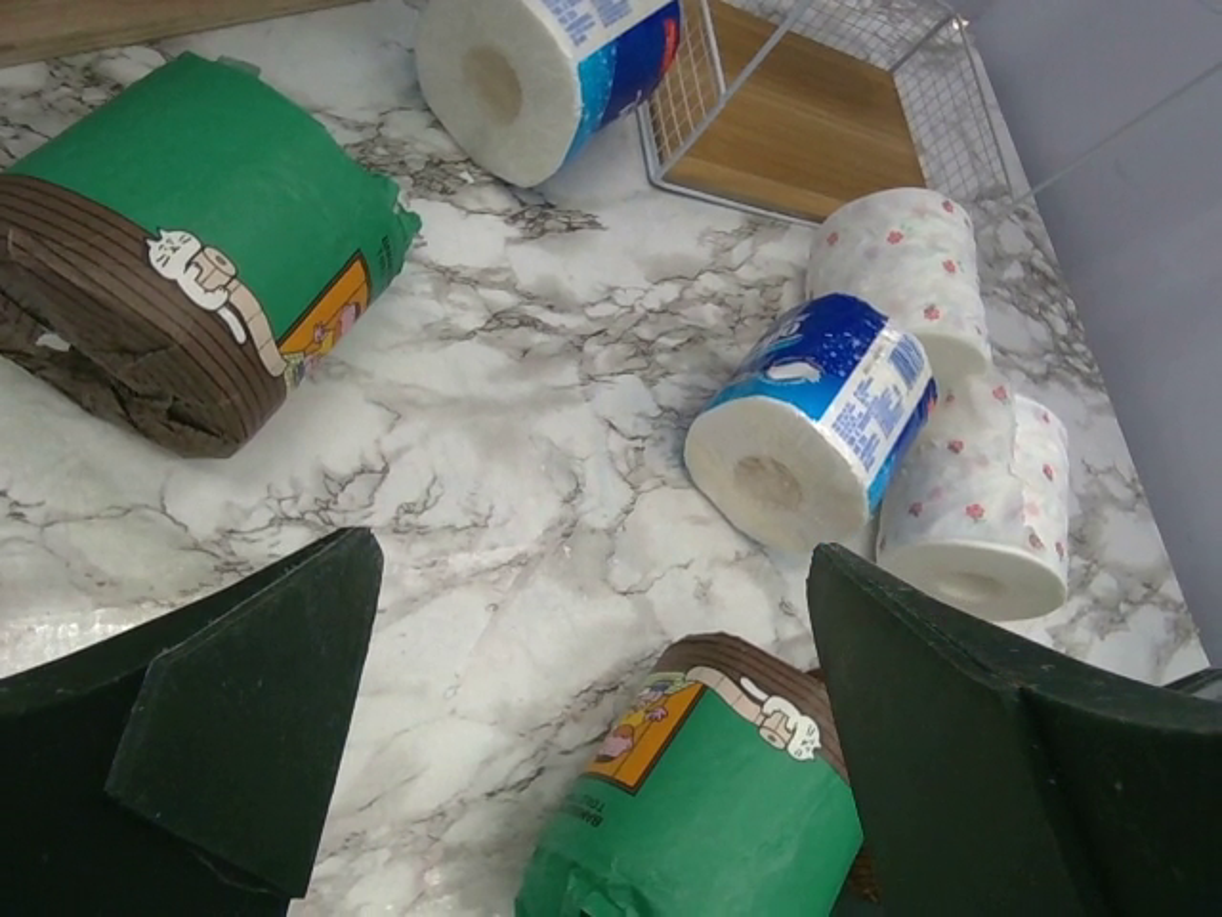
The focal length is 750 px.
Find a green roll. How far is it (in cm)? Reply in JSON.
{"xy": [201, 239], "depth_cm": 24.7}
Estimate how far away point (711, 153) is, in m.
0.53
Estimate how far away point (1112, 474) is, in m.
0.69
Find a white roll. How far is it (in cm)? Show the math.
Location: (898, 249)
Edge pixels: (833, 215), (984, 319)
Apparent span = √((984 - 833)² + (319 - 215)²) = 183 px
Physical span ≈ 12.1 cm
Depth = focal length · physical span / apparent span = 750 · 12.1 / 183 = 49.6 cm
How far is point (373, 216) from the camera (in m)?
0.30
